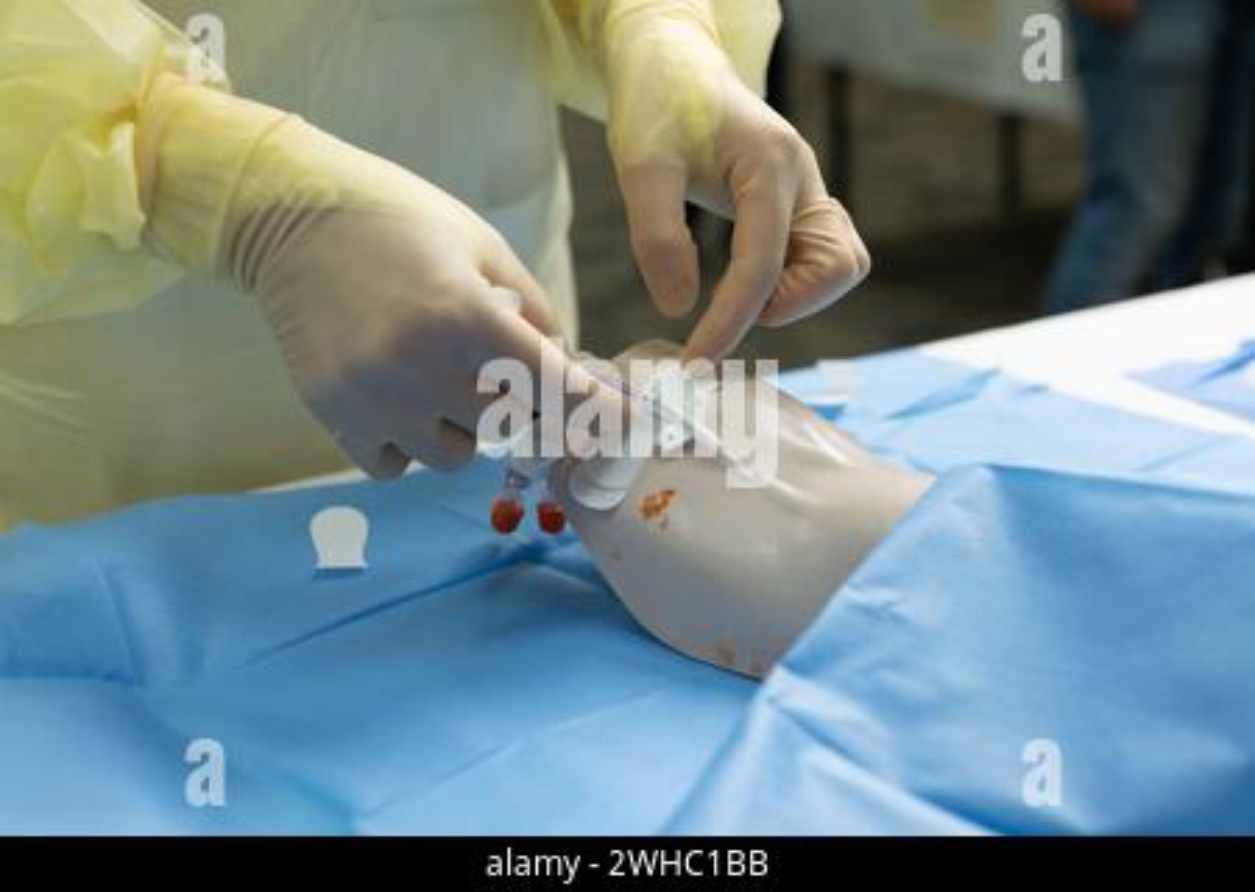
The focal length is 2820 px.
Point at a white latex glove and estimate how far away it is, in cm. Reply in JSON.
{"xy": [347, 274], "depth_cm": 117.9}
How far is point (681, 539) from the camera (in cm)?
126.4
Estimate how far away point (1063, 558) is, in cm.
118.0
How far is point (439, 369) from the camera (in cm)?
117.5
